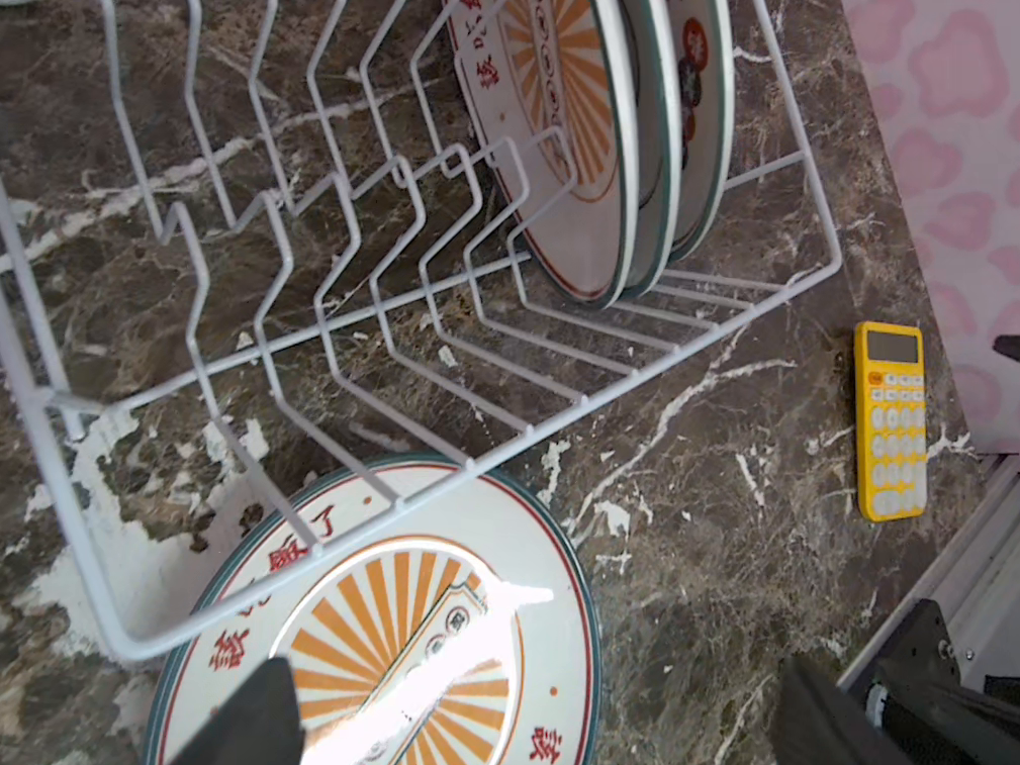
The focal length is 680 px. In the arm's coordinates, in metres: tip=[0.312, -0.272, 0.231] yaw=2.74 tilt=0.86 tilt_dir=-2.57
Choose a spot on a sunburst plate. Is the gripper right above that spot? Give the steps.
Sunburst plate: at (407, 679)
Where the gripper would land: (284, 577)
Offset right in the image: about 0.080 m
Offset up in the image: about -0.057 m
Image right, in the arm's axes = (cos(yaw), sin(yaw)) = (cos(2.74), sin(2.74)) = (-0.920, 0.391)
Image up, in the arm's axes = (-sin(yaw), cos(yaw)) = (-0.391, -0.920)
Move = offset right * image right + offset up * image up = 0.080 * (-0.920, 0.391) + (-0.057) * (-0.391, -0.920) = (-0.051, 0.084) m
Target = tip + move = (0.312, -0.272) + (-0.051, 0.084) = (0.261, -0.188) m
Distance to move = sqrt((-0.051)^2 + 0.084^2) = 0.098 m
Lined up (within 0.02 m)? 0.098 >= 0.02, so no
